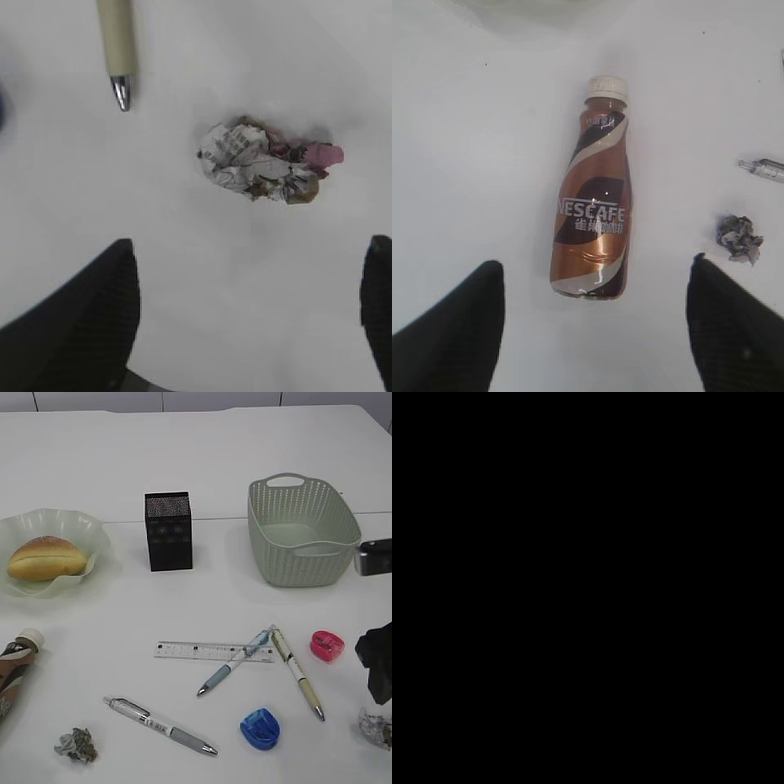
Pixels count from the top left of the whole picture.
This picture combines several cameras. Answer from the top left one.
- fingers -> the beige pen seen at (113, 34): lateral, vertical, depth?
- Shift 0.054 meters to the left, 0.042 meters up and 0.093 meters forward.
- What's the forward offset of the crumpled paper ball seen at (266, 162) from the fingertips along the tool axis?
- Estimated 0.075 meters.
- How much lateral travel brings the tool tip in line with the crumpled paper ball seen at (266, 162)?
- Best guess: 0.009 meters to the right.
